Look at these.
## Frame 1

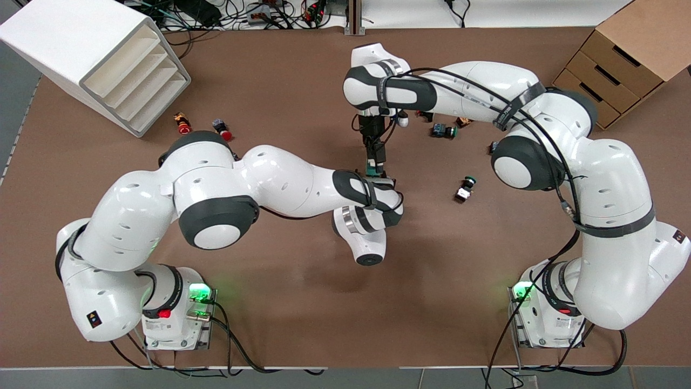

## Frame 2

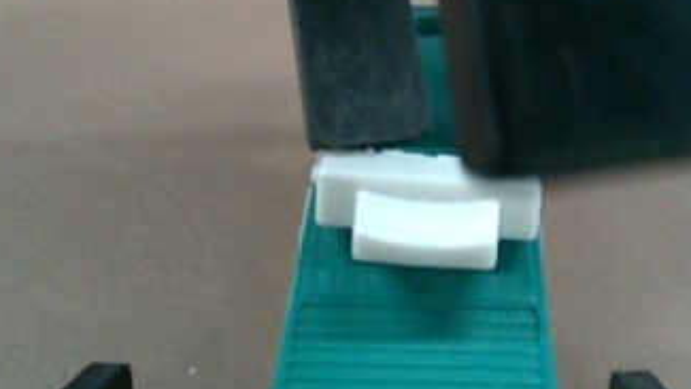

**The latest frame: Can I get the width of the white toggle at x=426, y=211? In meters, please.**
About 0.011m, judging by the image.

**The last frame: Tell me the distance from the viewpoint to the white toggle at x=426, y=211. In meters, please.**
Around 0.133m.

